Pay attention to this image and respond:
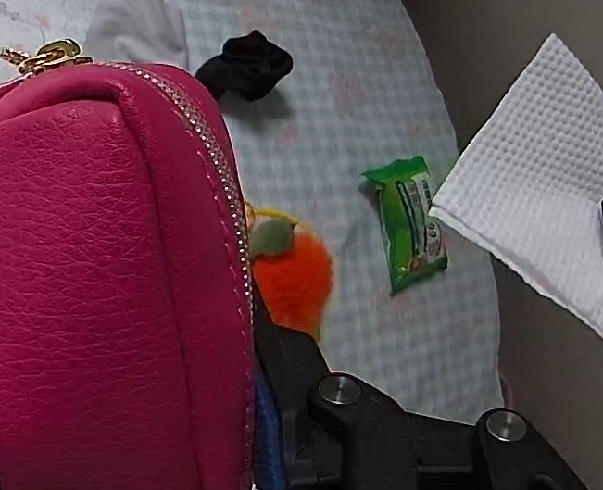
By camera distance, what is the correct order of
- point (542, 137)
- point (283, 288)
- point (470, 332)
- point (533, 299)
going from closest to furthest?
point (542, 137) → point (283, 288) → point (470, 332) → point (533, 299)

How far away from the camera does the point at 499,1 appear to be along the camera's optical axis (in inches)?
27.17

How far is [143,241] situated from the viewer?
2.83 inches

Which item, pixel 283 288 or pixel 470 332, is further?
pixel 470 332

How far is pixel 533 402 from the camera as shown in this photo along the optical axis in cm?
71.7

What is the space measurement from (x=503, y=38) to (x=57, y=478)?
75.6 cm

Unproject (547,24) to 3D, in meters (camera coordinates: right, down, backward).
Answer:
(0.328, -0.252, -0.639)

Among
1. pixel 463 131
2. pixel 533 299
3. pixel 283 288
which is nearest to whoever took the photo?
pixel 283 288

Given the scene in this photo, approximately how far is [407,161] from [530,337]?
0.355 metres

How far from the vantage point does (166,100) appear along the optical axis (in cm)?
7.5

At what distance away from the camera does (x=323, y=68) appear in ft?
1.716

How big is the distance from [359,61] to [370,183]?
131 millimetres

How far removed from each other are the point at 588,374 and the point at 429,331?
11.57 inches

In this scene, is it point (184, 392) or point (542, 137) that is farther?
point (542, 137)

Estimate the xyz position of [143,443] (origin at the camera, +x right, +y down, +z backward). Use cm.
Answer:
(-2.1, 3.0, -7.8)

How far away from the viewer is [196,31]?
455 mm

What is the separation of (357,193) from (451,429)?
1.413 feet

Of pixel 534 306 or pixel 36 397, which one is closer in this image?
pixel 36 397

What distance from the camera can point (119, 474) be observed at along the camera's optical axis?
7.9cm

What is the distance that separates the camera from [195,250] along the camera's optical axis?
0.251 ft

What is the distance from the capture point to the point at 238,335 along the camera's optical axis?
0.083m

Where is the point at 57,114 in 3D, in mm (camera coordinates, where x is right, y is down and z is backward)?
(-31, -17, -68)

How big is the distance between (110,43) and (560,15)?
1.777 feet
